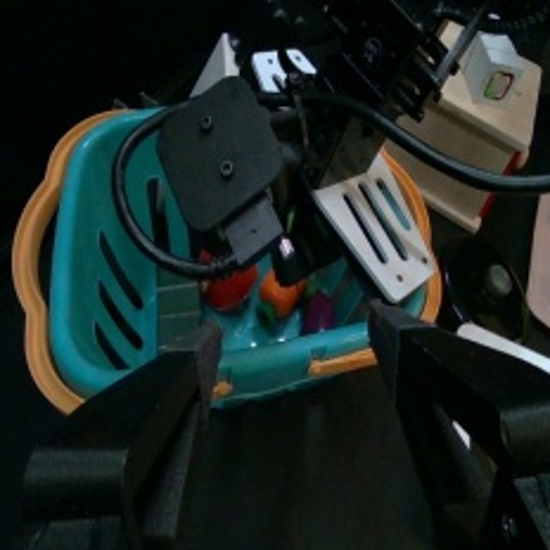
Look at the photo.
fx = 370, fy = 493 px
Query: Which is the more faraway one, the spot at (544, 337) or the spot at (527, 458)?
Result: the spot at (544, 337)
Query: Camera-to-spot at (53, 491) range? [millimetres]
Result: roughly 70 mm
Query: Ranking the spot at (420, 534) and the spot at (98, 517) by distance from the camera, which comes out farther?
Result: the spot at (420, 534)
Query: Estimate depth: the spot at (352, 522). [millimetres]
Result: roughly 291 mm
